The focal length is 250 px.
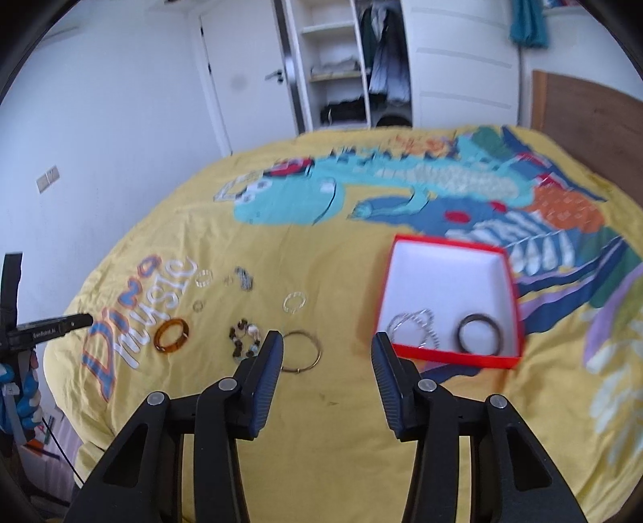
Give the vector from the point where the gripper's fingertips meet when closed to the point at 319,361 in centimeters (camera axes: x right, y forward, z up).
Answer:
(-1.1, 18.3, -7.7)

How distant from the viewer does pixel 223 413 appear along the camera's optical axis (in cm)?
6.1

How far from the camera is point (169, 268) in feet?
1.650

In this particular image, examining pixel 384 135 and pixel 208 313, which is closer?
pixel 208 313

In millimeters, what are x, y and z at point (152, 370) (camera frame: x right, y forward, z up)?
(-290, 315, -159)

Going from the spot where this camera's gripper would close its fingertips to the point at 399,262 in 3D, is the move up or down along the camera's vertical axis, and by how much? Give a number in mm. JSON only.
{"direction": "up", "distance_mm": 57}

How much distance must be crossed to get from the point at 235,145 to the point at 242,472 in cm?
256.9

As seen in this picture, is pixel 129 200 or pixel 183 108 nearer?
pixel 129 200

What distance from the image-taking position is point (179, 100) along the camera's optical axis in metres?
1.476

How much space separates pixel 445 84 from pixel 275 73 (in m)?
1.271

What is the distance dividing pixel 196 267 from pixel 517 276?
63.6cm

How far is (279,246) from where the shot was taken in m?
0.493

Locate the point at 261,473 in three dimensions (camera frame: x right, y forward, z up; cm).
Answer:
(-7.5, 20.7, -22.6)

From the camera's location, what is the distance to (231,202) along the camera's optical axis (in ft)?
2.274

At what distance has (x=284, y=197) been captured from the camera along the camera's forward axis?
0.652 metres

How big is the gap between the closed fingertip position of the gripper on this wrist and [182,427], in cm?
8.6

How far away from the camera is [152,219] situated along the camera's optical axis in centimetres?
79.8

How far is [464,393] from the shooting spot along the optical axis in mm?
241

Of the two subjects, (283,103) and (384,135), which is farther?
(283,103)

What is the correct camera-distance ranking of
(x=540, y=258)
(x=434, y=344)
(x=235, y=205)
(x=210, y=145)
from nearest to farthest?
(x=434, y=344) < (x=540, y=258) < (x=235, y=205) < (x=210, y=145)

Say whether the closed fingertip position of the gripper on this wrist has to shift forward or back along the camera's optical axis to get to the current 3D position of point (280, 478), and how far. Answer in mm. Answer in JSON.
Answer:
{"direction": "forward", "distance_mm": 73}

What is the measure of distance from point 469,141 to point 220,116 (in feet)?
7.252

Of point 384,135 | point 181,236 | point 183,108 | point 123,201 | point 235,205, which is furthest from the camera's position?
point 183,108

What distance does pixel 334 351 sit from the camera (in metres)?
0.319

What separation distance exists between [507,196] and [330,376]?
628 millimetres

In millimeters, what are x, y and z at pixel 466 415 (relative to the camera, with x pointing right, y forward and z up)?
(45, 61, -45)

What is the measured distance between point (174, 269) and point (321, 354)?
408 millimetres
